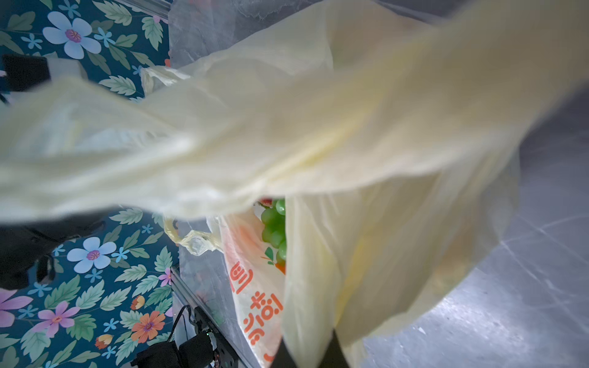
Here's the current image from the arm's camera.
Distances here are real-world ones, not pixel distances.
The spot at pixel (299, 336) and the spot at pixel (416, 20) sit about 219 mm from each other.
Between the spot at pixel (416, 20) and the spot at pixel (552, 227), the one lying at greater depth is the spot at pixel (416, 20).
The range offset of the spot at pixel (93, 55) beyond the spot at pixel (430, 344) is 329 mm.
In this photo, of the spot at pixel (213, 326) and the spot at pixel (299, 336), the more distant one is the spot at pixel (213, 326).
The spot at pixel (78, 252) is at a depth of 533 mm.
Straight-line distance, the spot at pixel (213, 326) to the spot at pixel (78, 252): 406 mm.
